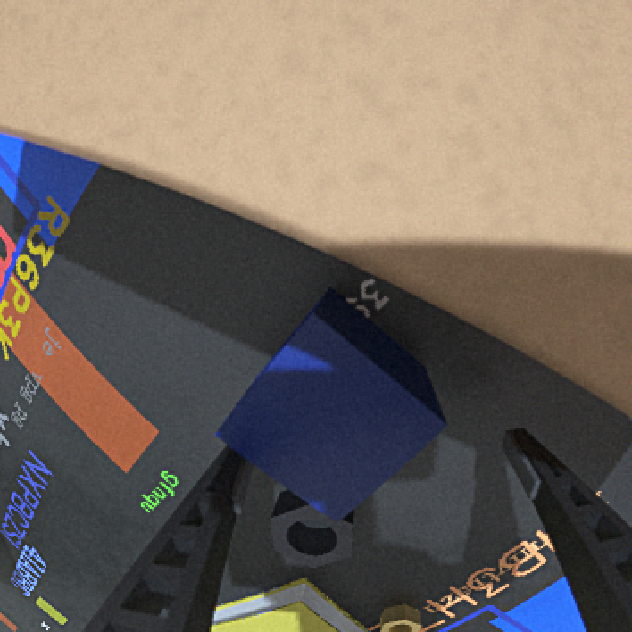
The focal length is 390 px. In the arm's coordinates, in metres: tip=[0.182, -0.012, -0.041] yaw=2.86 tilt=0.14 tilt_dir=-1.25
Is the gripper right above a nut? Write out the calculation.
Nut: at (306, 536)
Going straight down, the gripper lands at: (381, 408)
Error right in the picture ≈ -0.024 m
Error up in the picture ≈ -0.047 m
Picture right, in the arm's axes = (cos(yaw), sin(yaw)) = (cos(2.86), sin(2.86)) = (-0.961, 0.278)
Picture up, in the arm's axes = (-sin(yaw), cos(yaw)) = (-0.278, -0.961)
Move = error right * picture right + error up * picture up = -0.024 * (-0.961, 0.278) + (-0.047) * (-0.278, -0.961) = (0.036, 0.038) m
New position = tip + move = (0.182, -0.012) + (0.036, 0.038) = (0.218, 0.026) m
Length of the move = sqrt(0.036^2 + 0.038^2) = 0.052 m
Lined up (within 0.02 m)? 0.052 >= 0.02, so no
